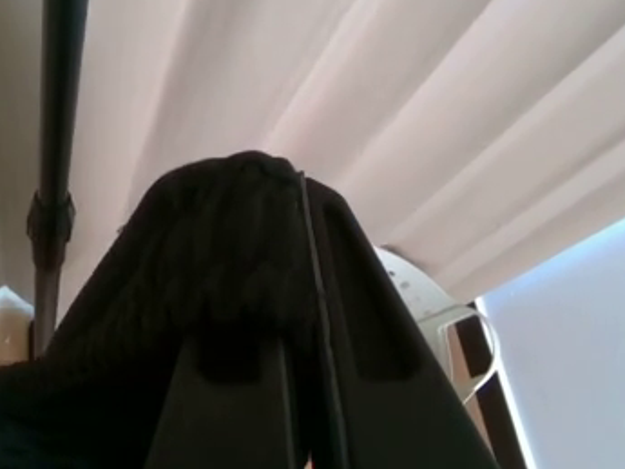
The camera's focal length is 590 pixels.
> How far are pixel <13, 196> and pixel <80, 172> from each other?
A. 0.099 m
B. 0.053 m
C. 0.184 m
C
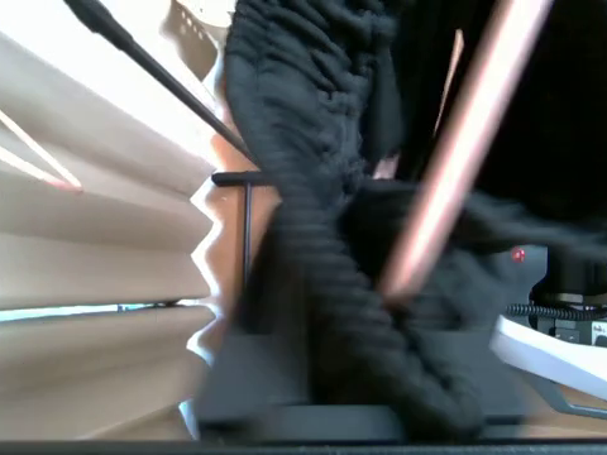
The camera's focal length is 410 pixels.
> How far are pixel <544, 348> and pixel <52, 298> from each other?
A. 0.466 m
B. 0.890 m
B
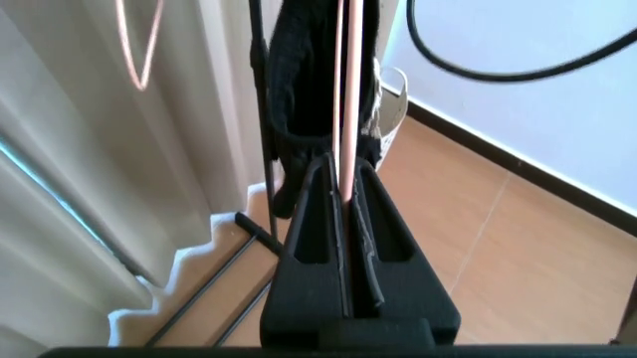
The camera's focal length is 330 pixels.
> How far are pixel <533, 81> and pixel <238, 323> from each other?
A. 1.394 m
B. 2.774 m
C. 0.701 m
A
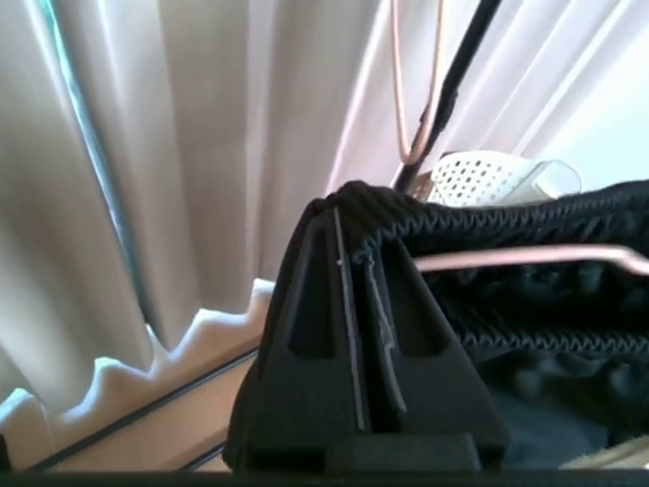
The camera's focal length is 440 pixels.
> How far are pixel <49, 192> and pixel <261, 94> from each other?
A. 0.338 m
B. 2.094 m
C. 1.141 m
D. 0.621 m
A
